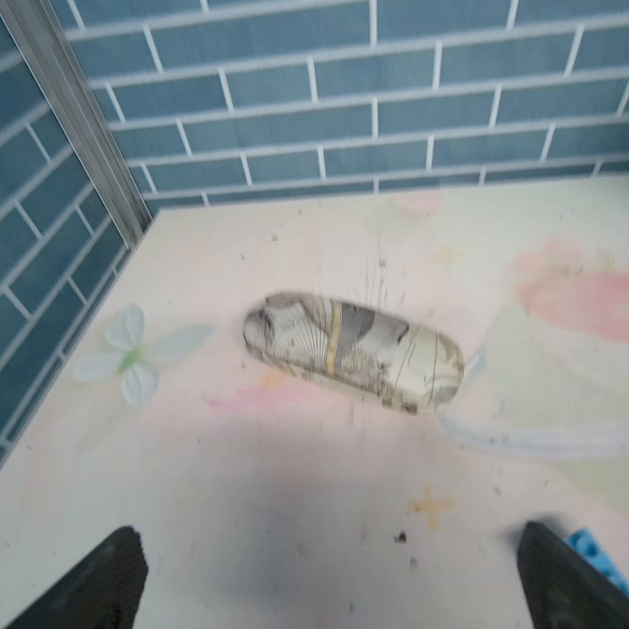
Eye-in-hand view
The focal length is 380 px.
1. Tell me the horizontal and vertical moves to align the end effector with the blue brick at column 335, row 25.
Right: 0.6 centimetres, then up: 15.0 centimetres
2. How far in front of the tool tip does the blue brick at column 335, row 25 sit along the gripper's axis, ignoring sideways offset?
Approx. 38.3 centimetres
